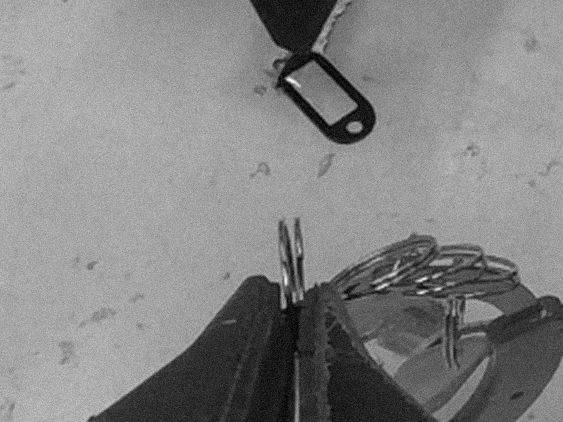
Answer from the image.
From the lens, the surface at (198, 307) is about 31 cm away.
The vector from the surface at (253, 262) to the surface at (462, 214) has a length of 8 cm.
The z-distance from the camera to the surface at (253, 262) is 31 cm.
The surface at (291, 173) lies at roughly 33 cm from the camera.
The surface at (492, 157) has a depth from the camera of 32 cm.
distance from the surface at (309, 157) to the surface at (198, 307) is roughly 7 cm
